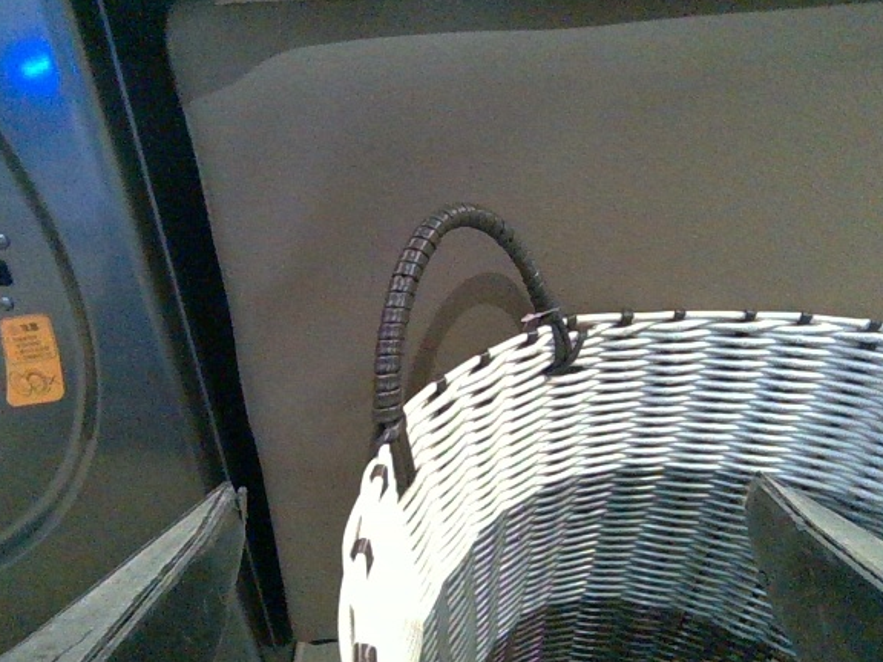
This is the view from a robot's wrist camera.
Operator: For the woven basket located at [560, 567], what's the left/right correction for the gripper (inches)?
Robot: right 3.4
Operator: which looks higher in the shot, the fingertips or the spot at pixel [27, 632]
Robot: The fingertips.
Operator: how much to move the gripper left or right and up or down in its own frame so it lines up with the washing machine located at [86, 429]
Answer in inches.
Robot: left 9.1, down 6.7
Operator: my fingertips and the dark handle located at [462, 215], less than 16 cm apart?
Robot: Nope.
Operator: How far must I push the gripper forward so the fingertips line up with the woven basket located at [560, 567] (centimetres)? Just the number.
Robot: 23.4
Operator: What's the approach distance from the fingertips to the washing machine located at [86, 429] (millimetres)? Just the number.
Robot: 241
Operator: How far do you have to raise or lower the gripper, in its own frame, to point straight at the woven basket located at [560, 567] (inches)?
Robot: down 11.3
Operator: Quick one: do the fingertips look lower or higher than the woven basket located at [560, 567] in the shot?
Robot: Higher.
